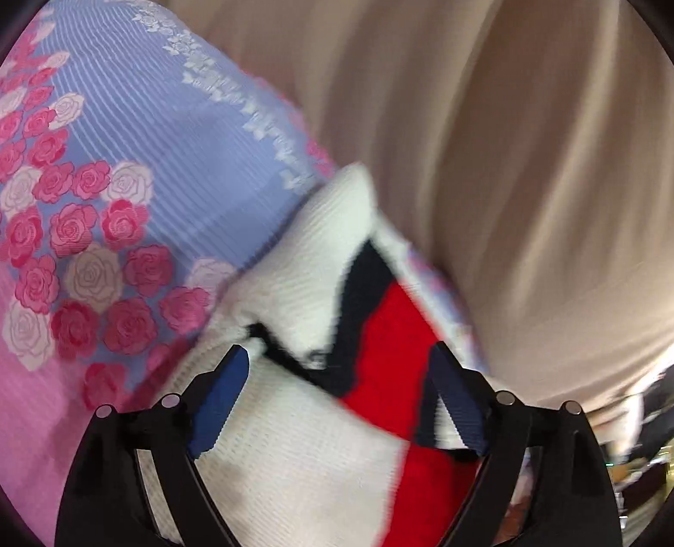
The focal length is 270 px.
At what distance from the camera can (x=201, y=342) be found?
0.132m

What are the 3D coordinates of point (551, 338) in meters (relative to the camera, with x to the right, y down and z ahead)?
(0.369, 0.111, 0.332)

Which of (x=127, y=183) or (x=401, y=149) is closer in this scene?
(x=127, y=183)

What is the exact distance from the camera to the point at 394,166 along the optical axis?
1.074 ft

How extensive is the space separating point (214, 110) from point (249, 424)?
242 millimetres

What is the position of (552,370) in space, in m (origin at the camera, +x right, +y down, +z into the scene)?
(0.437, 0.197, 0.376)

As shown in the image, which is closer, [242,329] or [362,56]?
[242,329]

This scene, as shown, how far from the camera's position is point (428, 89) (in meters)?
0.234

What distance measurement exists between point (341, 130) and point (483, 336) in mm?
411

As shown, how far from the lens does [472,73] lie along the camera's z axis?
7.89 inches

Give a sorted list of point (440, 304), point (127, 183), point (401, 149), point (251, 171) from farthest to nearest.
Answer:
point (440, 304) → point (401, 149) → point (251, 171) → point (127, 183)

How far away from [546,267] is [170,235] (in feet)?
1.321

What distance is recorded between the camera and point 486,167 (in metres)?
0.255

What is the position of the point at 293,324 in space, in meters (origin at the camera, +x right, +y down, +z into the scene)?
(-0.026, 0.030, 0.152)

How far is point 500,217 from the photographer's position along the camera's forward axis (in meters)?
0.275

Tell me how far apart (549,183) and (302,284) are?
279 millimetres

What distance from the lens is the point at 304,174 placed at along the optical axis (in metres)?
0.236

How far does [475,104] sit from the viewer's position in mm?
221

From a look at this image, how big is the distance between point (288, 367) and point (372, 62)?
0.329 metres

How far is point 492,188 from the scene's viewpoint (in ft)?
0.863

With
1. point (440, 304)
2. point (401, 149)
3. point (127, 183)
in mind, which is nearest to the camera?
point (127, 183)

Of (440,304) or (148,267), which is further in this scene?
(440,304)

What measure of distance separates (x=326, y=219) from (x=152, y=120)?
6.38 inches
